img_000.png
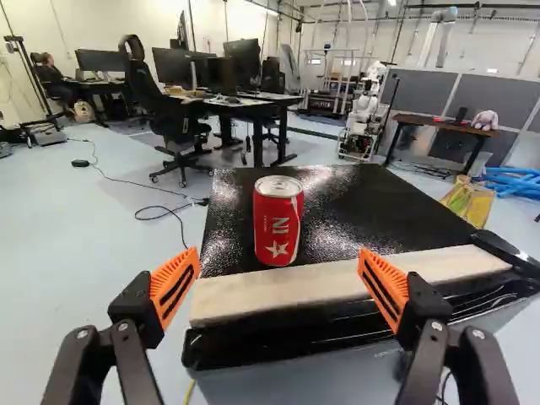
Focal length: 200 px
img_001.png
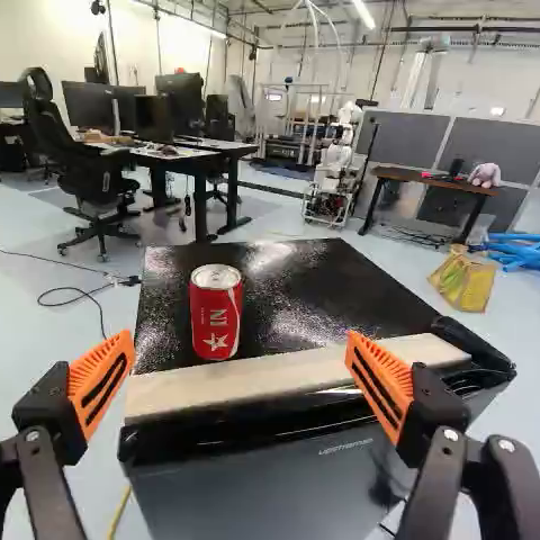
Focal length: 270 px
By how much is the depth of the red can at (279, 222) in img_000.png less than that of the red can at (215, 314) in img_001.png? 6.9 centimetres
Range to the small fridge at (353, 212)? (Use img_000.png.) 38.0 centimetres
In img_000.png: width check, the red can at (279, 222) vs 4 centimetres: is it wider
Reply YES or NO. YES
